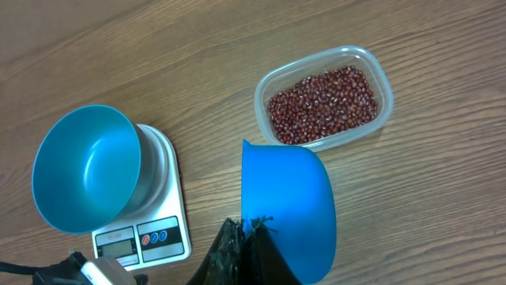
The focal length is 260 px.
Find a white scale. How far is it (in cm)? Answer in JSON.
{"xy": [145, 238], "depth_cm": 37.7}
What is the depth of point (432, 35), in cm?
37.3
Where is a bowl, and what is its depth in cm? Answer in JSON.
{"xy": [92, 174], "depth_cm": 39.8}
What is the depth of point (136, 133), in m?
0.322
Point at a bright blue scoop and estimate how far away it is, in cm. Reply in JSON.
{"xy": [287, 189], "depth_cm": 10.6}
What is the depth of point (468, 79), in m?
0.348
